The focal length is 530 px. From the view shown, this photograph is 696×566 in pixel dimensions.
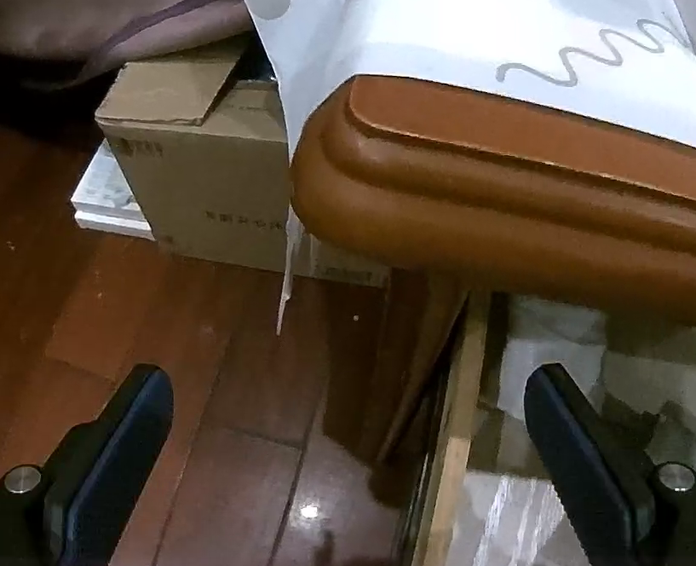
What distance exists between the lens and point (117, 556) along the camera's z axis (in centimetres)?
47.5

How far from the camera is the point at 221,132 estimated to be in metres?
0.432

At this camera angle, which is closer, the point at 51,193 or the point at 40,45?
the point at 40,45

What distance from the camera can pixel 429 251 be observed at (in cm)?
10.8

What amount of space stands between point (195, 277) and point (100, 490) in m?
0.573

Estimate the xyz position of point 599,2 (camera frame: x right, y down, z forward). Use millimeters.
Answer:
(72, -77, 121)

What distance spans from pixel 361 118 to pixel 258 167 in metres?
0.375

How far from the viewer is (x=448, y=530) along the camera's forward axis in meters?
0.203

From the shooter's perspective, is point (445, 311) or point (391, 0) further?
point (445, 311)

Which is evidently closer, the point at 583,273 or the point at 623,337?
the point at 583,273

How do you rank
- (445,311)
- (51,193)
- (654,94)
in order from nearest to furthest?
(654,94)
(445,311)
(51,193)

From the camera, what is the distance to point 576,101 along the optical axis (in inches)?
3.95

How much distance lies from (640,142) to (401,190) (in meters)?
0.053

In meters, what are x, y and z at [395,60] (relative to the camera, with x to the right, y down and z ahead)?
(0.010, -0.048, 0.106)

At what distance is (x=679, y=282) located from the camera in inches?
3.95

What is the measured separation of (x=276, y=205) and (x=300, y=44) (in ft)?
0.640

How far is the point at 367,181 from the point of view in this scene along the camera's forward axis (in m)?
0.105

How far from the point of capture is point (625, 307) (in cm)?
10.7

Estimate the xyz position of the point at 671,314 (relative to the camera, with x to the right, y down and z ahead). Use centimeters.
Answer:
(7.5, 0.9, 10.6)

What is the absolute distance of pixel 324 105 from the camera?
0.114 metres

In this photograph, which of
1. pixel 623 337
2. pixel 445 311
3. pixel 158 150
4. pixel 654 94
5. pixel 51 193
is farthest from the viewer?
pixel 51 193

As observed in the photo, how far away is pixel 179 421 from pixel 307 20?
16.93 inches

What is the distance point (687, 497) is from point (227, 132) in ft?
1.413
